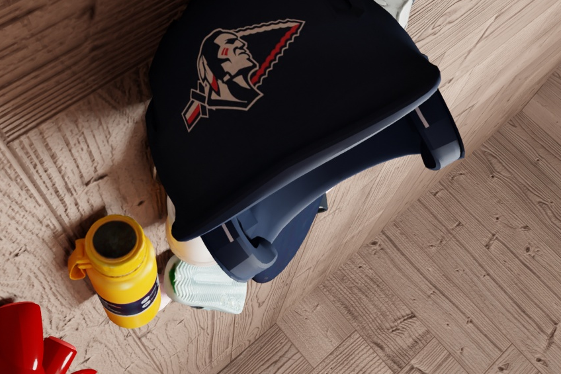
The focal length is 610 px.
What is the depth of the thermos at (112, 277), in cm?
72.1
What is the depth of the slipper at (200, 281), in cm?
98.4
